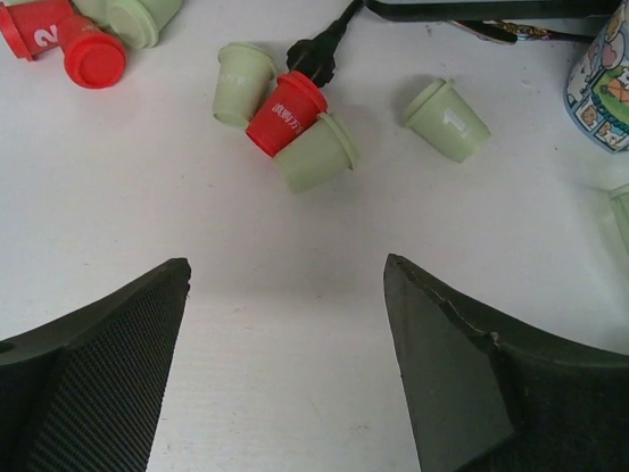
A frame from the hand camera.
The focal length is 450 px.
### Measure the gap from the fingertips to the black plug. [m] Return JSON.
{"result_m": 0.161}

